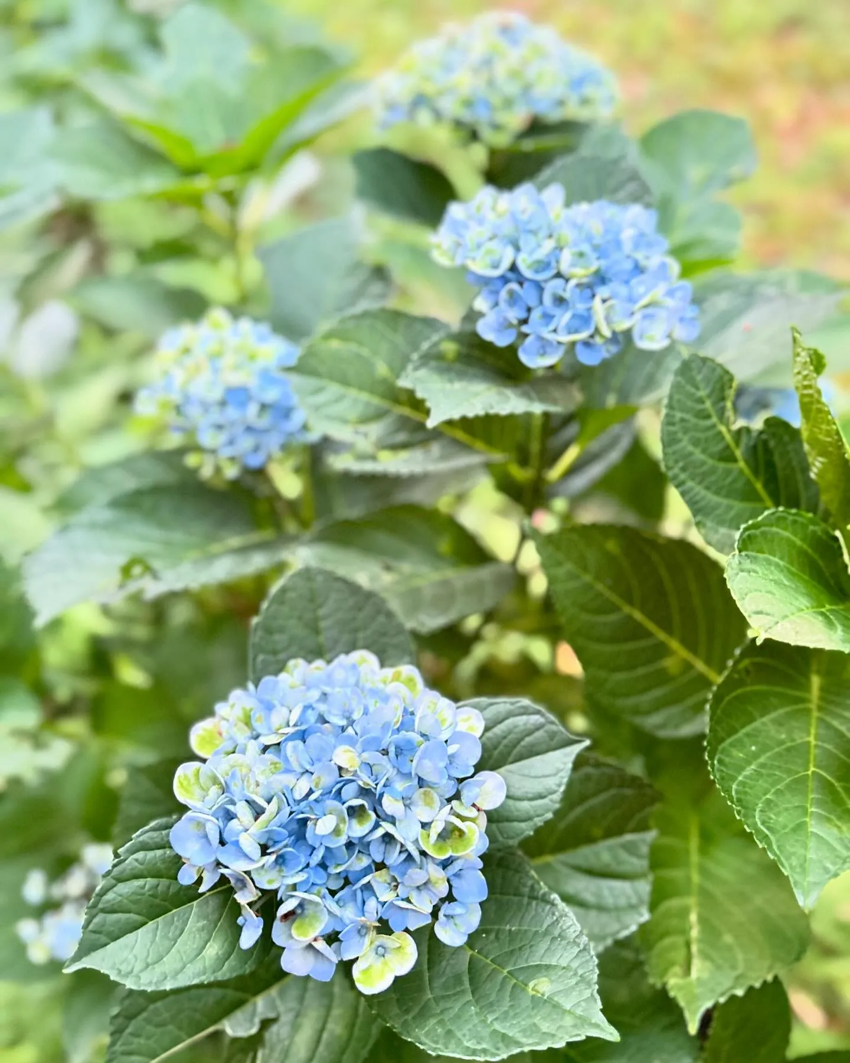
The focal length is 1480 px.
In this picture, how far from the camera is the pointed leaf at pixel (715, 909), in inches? ~29 in
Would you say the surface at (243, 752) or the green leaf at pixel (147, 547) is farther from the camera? the green leaf at pixel (147, 547)
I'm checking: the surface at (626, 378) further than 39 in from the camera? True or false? false
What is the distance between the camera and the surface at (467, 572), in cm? ~85 cm
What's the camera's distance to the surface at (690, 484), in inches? ~28 in
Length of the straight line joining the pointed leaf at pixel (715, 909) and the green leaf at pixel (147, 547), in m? ~0.37 m
